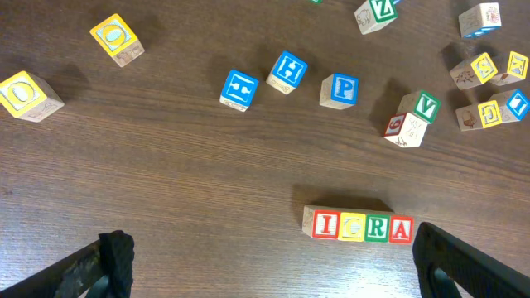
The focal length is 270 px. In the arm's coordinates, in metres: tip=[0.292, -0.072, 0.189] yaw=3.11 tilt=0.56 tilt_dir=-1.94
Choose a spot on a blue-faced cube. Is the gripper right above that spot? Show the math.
Blue-faced cube: at (290, 69)
Where the gripper would land: (226, 192)
Error right in the image ≈ 0.061 m
Error up in the image ≈ 0.130 m
Image right, in the arm's axes = (cos(yaw), sin(yaw)) = (cos(3.11), sin(3.11)) = (-1.000, 0.032)
Image up, in the arm's axes = (-sin(yaw), cos(yaw)) = (-0.032, -1.000)
Move = error right * image right + error up * image up = 0.061 * (-1.000, 0.032) + 0.130 * (-0.032, -1.000) = (-0.065, -0.128) m
Goal = tip + move = (0.292, -0.072) + (-0.065, -0.128) = (0.227, -0.200) m
Distance to move = sqrt((-0.065)^2 + (-0.128)^2) = 0.144 m
Lined up (within 0.02 m)? 0.144 >= 0.02, so no
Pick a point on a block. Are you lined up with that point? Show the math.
Block: at (117, 38)
Where the gripper would land: (226, 192)
Error right in the image ≈ -0.106 m
Error up in the image ≈ 0.145 m
Image right, in the arm's axes = (cos(yaw), sin(yaw)) = (cos(3.11), sin(3.11)) = (-1.000, 0.032)
Image up, in the arm's axes = (-sin(yaw), cos(yaw)) = (-0.032, -1.000)
Move = error right * image right + error up * image up = -0.106 * (-1.000, 0.032) + 0.145 * (-0.032, -1.000) = (0.101, -0.148) m
Goal = tip + move = (0.292, -0.072) + (0.101, -0.148) = (0.393, -0.220) m
Distance to move = sqrt(0.101^2 + (-0.148)^2) = 0.179 m
Lined up (within 0.02 m)? 0.179 >= 0.02, so no
